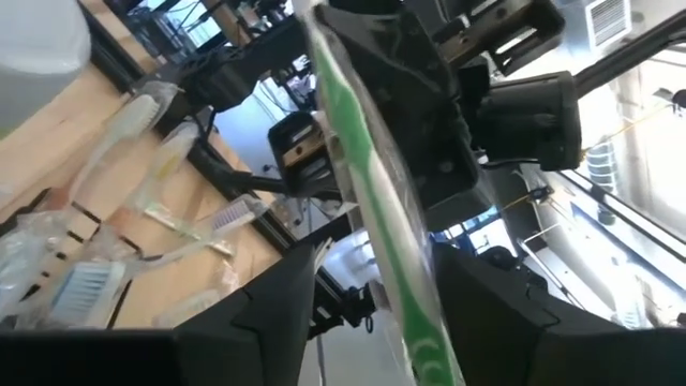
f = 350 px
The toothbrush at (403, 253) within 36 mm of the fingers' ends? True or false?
true
